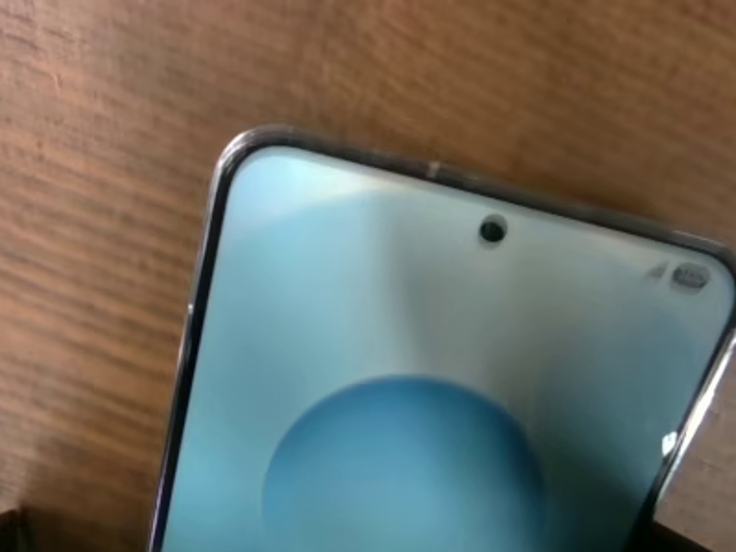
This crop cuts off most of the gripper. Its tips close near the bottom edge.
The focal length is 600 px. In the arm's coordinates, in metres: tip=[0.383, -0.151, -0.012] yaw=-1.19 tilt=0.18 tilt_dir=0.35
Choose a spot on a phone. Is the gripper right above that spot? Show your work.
Phone: at (460, 340)
Going straight down, the gripper lands at: (324, 545)
Gap right in the picture ≈ 0.018 m
Gap up in the picture ≈ 0.036 m
Picture right, in the arm's axes = (cos(yaw), sin(yaw)) = (cos(-1.19), sin(-1.19)) = (0.372, -0.928)
Picture up, in the arm's axes = (-sin(yaw), cos(yaw)) = (0.928, 0.372)
Move = gap right * picture right + gap up * picture up = 0.018 * (0.372, -0.928) + 0.036 * (0.928, 0.372) = (0.040, -0.003) m
Target = tip + move = (0.383, -0.151) + (0.040, -0.003) = (0.423, -0.154) m
Length of the move = sqrt(0.040^2 + (-0.003)^2) = 0.040 m
Lined up (within 0.02 m)? 0.040 >= 0.02, so no
